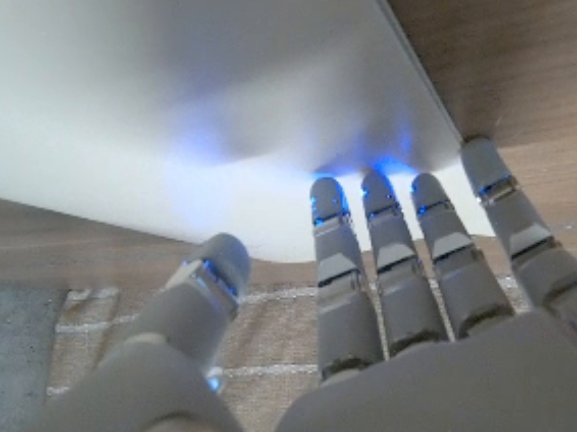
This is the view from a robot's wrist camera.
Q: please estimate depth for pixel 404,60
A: 11.4cm
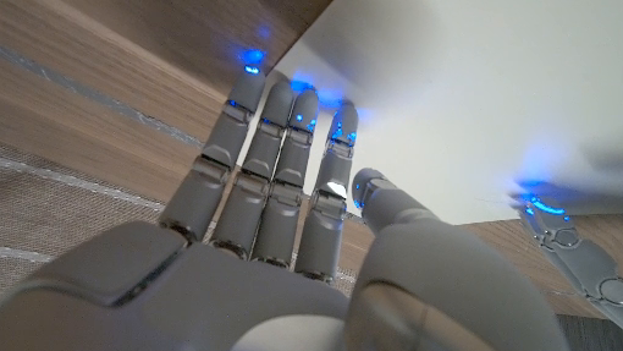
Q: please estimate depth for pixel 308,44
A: 13.2cm
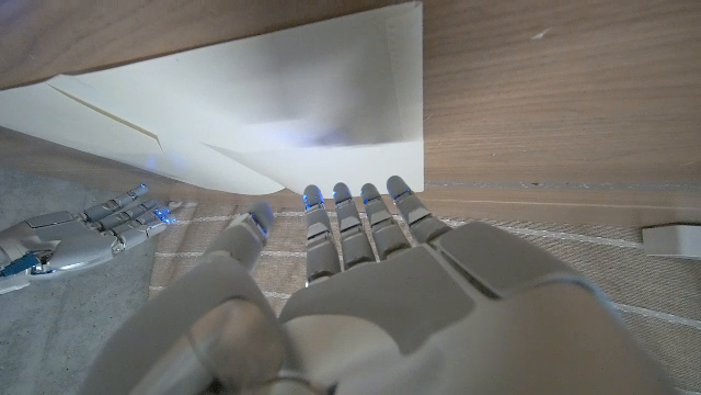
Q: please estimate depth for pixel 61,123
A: 25.5cm
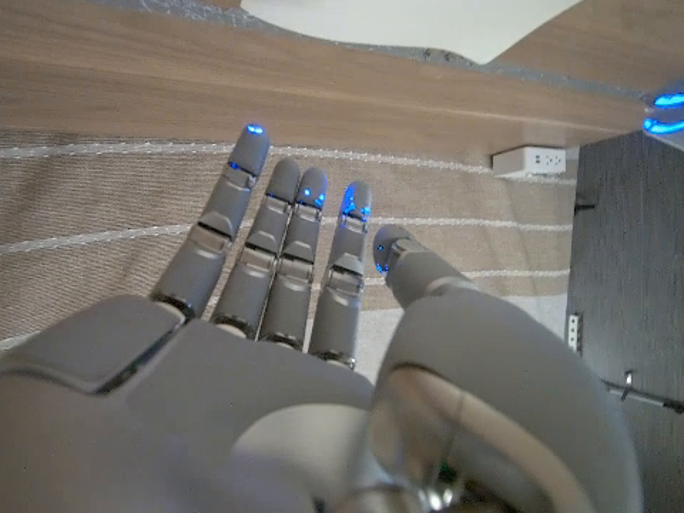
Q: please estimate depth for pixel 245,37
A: 24.3cm
